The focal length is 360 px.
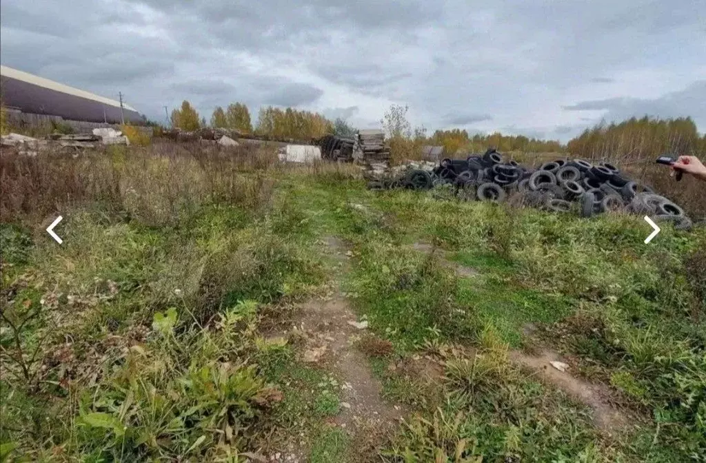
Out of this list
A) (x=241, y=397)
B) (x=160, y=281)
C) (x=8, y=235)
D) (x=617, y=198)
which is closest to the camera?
(x=241, y=397)

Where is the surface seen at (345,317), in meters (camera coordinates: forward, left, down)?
(3.59, 0.07, 0.86)

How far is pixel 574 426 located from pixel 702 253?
155 inches

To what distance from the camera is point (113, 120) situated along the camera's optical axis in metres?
37.8

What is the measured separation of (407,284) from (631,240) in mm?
4327

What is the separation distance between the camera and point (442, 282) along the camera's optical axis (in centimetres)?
409

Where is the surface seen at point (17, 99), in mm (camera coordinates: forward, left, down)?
(17625, 16412, -6460)

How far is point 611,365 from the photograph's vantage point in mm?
2959

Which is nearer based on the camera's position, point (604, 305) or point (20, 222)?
point (604, 305)

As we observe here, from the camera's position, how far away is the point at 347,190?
34.5ft

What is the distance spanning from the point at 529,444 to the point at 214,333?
2.44 m

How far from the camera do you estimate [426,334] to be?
128 inches

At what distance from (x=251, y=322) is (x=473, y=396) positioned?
1919 millimetres

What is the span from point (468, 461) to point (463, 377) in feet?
2.43

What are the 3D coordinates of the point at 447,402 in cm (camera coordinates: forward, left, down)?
(243, -64, 115)

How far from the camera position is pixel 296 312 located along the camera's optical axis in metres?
3.59

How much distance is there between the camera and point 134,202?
573 centimetres

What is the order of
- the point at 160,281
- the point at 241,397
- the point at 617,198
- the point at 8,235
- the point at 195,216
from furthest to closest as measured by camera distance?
the point at 617,198
the point at 195,216
the point at 8,235
the point at 160,281
the point at 241,397

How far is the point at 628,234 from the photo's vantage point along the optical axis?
599 cm

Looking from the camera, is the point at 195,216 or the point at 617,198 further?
the point at 617,198

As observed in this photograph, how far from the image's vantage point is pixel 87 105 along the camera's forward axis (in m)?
32.0

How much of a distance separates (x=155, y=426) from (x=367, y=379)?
55.8 inches

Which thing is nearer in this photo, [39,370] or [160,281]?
[39,370]
